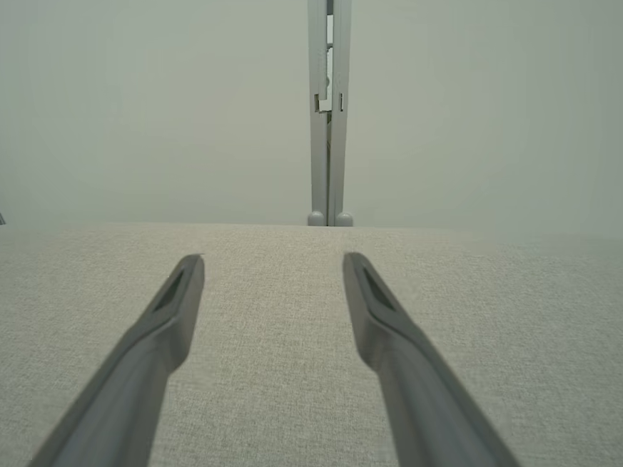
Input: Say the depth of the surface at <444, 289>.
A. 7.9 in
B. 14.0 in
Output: B
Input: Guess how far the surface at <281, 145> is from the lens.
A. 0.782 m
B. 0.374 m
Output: A
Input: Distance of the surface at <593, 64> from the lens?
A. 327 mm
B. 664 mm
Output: B
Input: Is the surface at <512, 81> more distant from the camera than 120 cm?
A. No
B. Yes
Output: A
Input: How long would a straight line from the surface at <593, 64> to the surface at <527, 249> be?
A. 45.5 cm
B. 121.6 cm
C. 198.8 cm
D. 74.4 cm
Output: A
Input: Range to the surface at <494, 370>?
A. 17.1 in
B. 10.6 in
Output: B
